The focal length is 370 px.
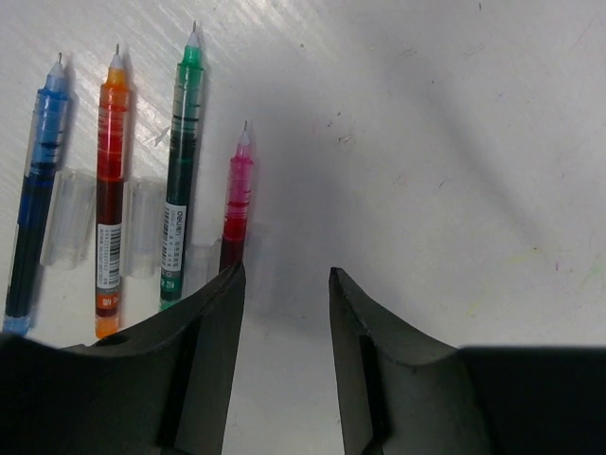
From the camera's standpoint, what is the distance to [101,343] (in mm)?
71

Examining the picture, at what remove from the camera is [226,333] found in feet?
0.371

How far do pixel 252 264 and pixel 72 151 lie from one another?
85 mm

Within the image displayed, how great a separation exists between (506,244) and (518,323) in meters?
0.054

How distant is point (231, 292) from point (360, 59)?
0.097 m

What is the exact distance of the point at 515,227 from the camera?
17.7cm

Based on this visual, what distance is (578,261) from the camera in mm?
189

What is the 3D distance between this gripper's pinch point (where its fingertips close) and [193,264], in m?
0.044

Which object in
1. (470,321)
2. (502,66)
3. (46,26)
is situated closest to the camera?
(46,26)

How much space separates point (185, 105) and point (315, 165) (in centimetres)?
5.5

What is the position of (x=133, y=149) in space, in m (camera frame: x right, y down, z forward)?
(-0.065, -0.031, 0.142)

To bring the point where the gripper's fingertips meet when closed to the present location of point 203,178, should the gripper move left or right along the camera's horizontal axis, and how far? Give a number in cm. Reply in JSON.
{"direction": "left", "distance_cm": 3.4}

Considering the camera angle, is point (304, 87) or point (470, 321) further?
point (470, 321)

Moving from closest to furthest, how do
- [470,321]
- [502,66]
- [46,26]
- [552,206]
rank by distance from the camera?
[46,26] → [502,66] → [552,206] → [470,321]

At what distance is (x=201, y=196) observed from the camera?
0.153m

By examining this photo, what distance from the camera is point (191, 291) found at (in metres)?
0.168

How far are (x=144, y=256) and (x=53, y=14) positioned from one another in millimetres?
90

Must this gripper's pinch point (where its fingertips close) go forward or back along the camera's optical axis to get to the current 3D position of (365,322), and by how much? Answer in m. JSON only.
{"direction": "back", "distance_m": 0.061}

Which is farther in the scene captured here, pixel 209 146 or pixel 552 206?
pixel 552 206

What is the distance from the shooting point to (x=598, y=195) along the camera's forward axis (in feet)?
0.573

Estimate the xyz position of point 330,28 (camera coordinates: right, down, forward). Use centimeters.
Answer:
(1.1, -7.3, 13.4)

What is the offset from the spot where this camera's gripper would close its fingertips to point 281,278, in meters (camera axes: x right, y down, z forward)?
(-0.003, 0.005, 0.024)

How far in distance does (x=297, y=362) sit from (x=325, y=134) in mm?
118

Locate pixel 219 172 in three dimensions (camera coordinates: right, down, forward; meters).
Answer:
(-0.033, -0.023, 0.150)

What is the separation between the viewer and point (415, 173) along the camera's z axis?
16.0 cm

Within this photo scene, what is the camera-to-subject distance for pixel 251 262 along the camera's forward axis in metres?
0.168

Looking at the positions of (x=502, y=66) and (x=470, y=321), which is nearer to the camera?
(x=502, y=66)
